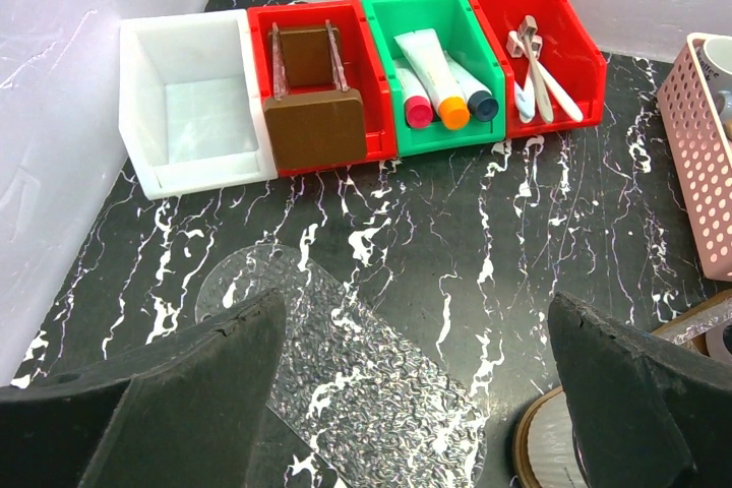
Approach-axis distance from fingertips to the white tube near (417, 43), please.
Still 16.4 in.
